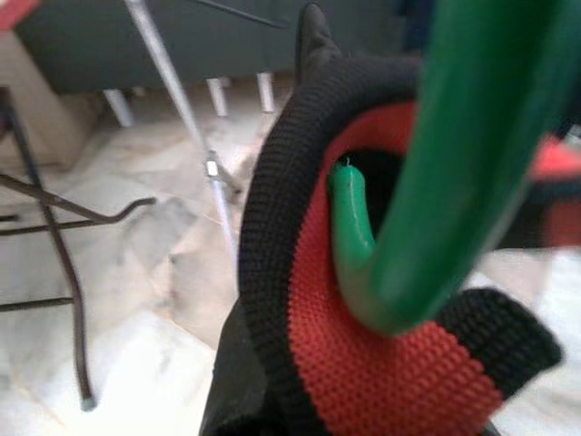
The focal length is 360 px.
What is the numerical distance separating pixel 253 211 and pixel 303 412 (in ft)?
0.122

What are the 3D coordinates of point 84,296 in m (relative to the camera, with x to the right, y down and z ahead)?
(-0.542, 0.191, 0.957)

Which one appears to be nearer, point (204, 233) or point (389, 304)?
point (389, 304)

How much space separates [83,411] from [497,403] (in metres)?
0.938

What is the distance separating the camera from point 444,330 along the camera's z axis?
0.064m

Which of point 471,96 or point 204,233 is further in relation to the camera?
point 204,233

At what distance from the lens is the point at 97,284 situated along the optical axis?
977 millimetres

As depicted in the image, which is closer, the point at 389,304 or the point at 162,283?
the point at 389,304

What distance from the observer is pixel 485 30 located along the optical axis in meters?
0.056

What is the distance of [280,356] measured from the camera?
0.067 meters

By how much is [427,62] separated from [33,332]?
1.117 m

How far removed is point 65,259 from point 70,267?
0.065 ft

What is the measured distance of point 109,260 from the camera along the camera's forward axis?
1.026 meters

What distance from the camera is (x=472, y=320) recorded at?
0.208 ft

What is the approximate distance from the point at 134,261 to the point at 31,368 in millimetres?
333

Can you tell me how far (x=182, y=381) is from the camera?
795 mm

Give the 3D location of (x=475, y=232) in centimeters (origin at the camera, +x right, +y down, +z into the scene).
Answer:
(3.1, 0.1, 6.1)

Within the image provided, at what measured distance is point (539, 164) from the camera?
76mm

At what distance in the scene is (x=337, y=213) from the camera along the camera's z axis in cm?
6.9

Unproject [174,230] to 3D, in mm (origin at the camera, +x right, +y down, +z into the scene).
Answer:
(-342, 19, 1075)
